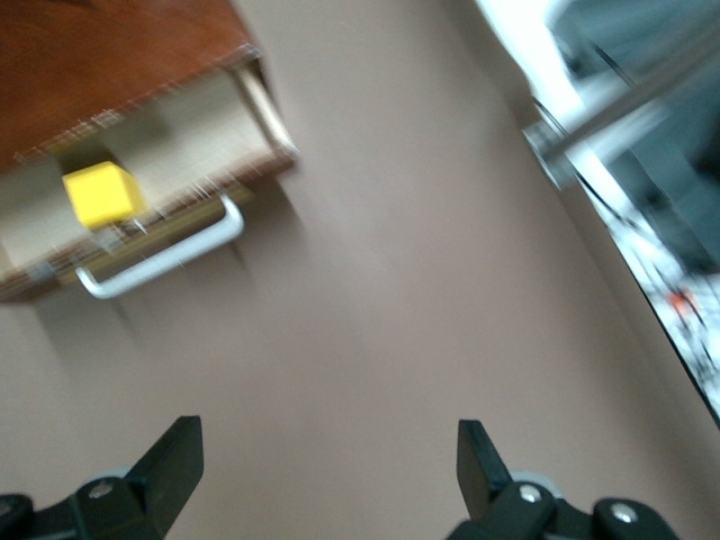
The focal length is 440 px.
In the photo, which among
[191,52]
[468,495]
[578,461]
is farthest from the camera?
[578,461]

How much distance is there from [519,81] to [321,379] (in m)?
0.510

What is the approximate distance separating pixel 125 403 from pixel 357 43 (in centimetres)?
58.4

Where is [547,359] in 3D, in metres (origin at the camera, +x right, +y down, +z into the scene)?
(0.256, 0.122, 0.602)

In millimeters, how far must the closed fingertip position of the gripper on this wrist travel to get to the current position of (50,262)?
369

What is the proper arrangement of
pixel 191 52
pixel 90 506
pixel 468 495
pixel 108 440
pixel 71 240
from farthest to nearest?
pixel 108 440, pixel 71 240, pixel 191 52, pixel 468 495, pixel 90 506

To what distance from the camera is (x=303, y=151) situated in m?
0.602

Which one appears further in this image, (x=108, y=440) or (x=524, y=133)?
(x=524, y=133)

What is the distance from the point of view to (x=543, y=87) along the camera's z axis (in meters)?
0.518

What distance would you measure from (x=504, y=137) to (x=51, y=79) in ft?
1.764

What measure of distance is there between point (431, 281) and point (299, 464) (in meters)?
0.299

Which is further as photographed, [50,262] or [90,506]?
[50,262]

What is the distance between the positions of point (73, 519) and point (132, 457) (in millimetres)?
546

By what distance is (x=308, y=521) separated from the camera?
1.850 feet

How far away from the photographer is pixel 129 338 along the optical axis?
567mm

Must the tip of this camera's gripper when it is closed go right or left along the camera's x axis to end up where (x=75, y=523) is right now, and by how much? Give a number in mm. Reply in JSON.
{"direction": "left", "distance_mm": 53}

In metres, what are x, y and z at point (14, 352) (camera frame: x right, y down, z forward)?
(-0.450, 0.104, 0.556)

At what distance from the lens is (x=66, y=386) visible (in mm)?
557

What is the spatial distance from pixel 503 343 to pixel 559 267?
136mm

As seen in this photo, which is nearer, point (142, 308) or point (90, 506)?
point (90, 506)

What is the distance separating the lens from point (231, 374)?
0.573 m

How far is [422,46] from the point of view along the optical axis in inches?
24.62

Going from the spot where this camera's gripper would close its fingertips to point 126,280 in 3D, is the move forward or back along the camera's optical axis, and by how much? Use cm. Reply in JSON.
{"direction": "forward", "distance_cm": 27.5}

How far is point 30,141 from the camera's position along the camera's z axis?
0.379 metres

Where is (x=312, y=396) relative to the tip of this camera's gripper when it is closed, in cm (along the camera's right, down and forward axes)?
(-5.6, 10.6, 41.4)

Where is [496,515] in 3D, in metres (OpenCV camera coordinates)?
(0.030, 0.055, 0.097)

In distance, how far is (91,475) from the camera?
55.1 centimetres
